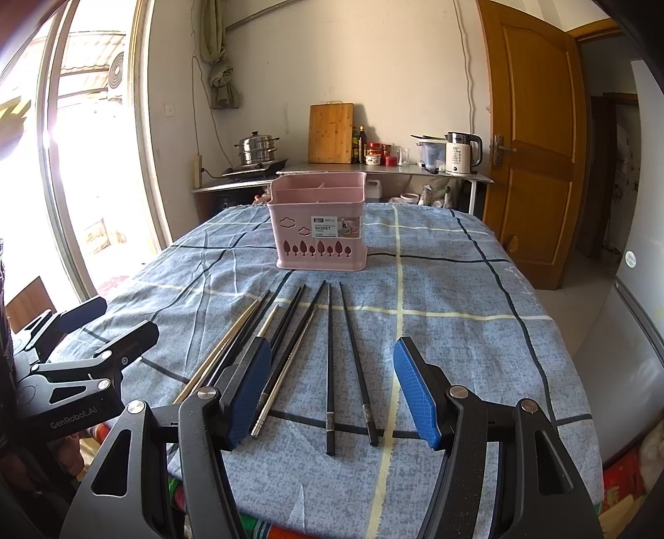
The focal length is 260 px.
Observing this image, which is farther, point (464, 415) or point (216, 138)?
point (216, 138)

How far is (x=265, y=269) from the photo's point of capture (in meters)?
0.409

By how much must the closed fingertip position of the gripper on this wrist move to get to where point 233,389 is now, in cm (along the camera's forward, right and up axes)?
(-5.2, -3.5, -0.2)

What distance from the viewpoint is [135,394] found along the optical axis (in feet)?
0.646

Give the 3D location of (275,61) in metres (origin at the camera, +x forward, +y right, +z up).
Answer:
(1.346, -0.408, 1.602)

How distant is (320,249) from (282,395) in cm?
23.9

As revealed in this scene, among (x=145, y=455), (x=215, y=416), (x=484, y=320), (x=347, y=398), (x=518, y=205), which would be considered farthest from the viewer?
(x=518, y=205)

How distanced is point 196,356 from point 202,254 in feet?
0.950

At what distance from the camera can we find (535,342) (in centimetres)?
22.2

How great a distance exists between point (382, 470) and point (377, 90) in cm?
187.6

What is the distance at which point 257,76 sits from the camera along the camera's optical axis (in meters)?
1.423

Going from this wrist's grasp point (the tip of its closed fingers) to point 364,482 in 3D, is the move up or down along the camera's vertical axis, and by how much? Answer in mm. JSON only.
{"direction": "down", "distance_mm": 110}

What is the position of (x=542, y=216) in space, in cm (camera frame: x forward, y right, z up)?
(117.6, 135.0, 39.5)

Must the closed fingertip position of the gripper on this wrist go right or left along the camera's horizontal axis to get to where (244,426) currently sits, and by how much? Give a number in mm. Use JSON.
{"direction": "left", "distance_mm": 31}

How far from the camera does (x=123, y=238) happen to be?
8.750 feet

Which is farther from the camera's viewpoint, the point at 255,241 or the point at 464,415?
the point at 255,241

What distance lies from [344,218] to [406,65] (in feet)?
5.436

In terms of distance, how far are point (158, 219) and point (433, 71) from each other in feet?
6.773

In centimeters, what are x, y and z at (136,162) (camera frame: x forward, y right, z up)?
(109.3, -117.3, 70.4)

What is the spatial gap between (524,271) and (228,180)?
6.937 ft

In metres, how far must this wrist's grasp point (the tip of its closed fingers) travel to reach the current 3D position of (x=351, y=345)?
0.137

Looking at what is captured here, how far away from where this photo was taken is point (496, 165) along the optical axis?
1122 mm

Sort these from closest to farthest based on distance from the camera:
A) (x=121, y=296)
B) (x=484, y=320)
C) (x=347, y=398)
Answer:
1. (x=347, y=398)
2. (x=484, y=320)
3. (x=121, y=296)

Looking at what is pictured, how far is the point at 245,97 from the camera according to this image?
1526 millimetres

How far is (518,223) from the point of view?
1253mm

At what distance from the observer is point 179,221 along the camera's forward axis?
56.70 inches

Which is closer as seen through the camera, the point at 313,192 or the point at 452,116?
the point at 313,192
